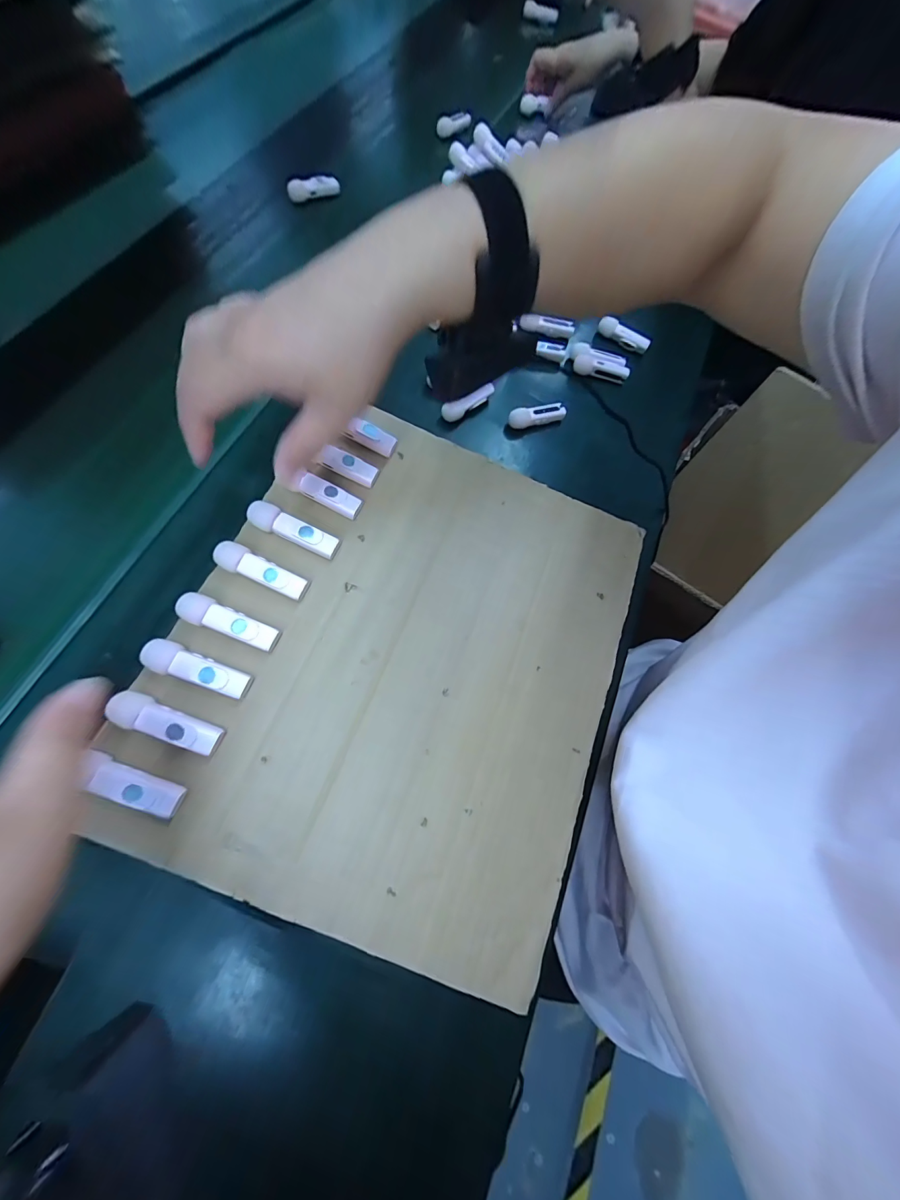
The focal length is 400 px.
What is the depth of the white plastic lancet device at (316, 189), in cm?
50.2
